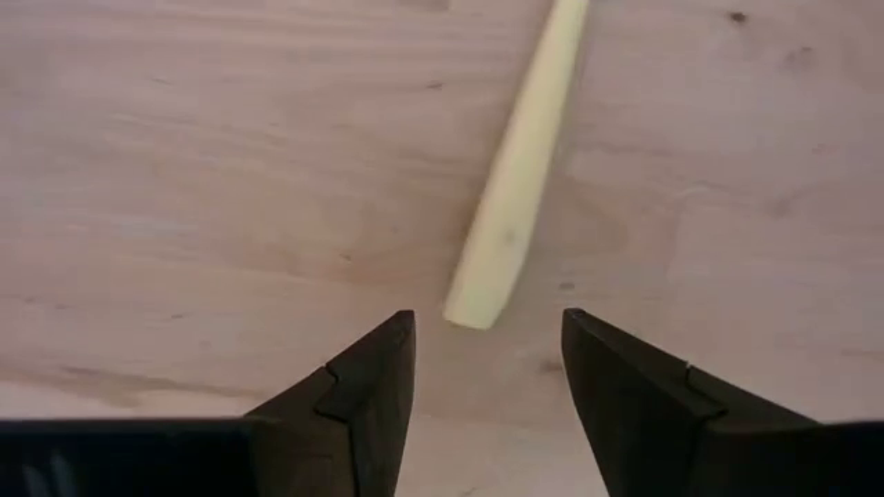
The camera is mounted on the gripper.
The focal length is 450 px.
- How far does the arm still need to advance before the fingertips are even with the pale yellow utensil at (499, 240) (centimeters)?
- Around 4.9 centimetres to go.
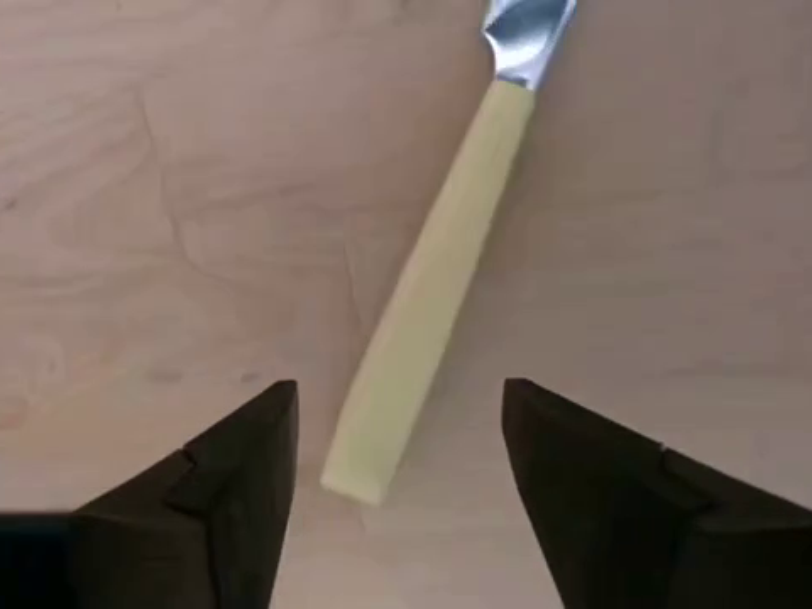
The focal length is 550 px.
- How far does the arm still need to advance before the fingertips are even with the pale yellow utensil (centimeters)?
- Around 3.5 centimetres to go.
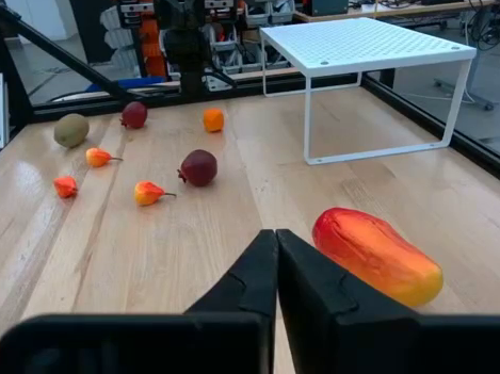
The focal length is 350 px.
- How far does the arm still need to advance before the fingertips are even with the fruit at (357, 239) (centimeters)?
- Around 15.3 centimetres to go.
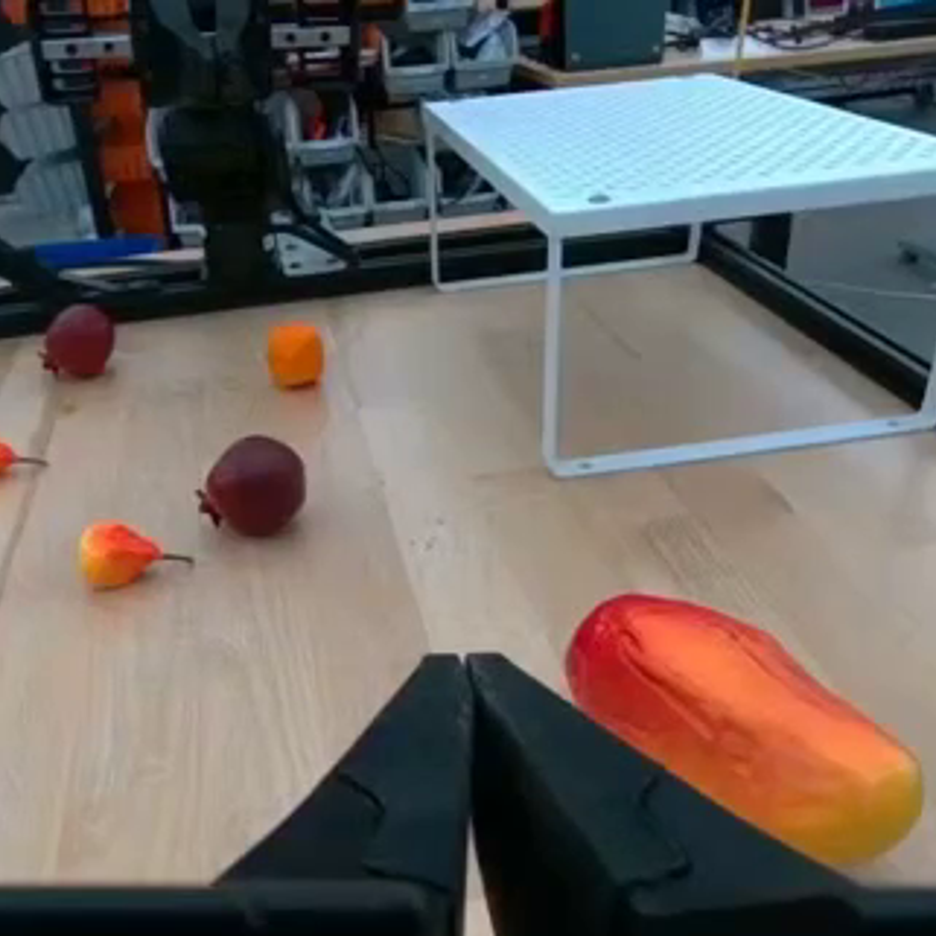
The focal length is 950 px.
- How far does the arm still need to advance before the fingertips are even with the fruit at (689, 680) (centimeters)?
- Around 15.3 centimetres to go.
